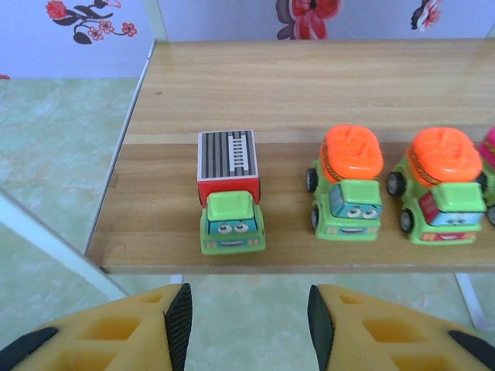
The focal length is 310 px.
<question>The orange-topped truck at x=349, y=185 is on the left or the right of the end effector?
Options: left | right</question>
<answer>right</answer>
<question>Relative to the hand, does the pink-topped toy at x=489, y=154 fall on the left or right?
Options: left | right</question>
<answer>right</answer>
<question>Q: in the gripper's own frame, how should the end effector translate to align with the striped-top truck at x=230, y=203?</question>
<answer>0.9 centimeters left; 0.3 centimeters up</answer>
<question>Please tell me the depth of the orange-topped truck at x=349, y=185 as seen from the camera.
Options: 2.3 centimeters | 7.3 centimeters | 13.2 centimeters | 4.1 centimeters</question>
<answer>13.2 centimeters</answer>
